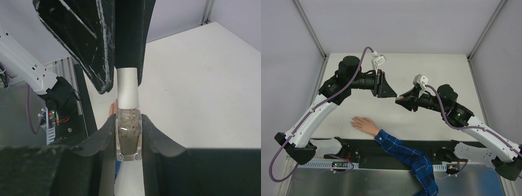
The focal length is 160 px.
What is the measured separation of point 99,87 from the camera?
103 mm

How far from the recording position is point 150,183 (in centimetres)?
7.0

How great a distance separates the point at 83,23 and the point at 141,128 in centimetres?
8.2

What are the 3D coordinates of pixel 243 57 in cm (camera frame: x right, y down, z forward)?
(45.1, -17.1, 63.3)

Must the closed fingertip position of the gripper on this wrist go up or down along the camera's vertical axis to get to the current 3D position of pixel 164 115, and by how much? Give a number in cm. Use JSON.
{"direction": "down", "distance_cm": 3.4}

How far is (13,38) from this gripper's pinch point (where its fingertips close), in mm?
387

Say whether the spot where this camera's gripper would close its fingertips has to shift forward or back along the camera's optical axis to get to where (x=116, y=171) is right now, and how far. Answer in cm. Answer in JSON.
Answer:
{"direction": "forward", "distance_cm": 27.0}

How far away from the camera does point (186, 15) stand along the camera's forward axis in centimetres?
81.4

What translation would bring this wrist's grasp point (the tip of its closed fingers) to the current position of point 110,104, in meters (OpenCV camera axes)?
(-0.073, -0.004, 0.422)

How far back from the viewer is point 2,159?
1.30 inches

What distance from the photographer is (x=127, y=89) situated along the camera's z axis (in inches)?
4.75

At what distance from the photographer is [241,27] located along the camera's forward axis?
0.682 metres

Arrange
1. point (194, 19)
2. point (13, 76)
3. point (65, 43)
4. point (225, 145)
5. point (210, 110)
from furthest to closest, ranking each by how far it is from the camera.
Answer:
1. point (194, 19)
2. point (13, 76)
3. point (210, 110)
4. point (225, 145)
5. point (65, 43)

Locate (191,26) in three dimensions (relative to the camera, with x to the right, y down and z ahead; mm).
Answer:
(337, -408, 879)

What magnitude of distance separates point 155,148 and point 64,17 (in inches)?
3.69

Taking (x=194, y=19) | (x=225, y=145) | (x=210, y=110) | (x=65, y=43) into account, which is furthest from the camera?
(x=194, y=19)

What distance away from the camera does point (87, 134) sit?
51.3cm

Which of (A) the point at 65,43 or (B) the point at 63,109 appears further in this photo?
(B) the point at 63,109

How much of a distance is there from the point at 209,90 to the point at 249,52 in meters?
0.270

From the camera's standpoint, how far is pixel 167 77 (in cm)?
62.0

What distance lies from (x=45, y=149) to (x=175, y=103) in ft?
1.768

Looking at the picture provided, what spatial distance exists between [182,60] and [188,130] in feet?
1.045

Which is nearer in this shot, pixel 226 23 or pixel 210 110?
pixel 210 110

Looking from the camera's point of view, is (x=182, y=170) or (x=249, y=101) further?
(x=249, y=101)

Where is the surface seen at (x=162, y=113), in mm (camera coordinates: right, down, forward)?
(103, 45, 528)

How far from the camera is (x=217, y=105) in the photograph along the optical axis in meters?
0.523

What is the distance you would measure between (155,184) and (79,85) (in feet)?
2.068
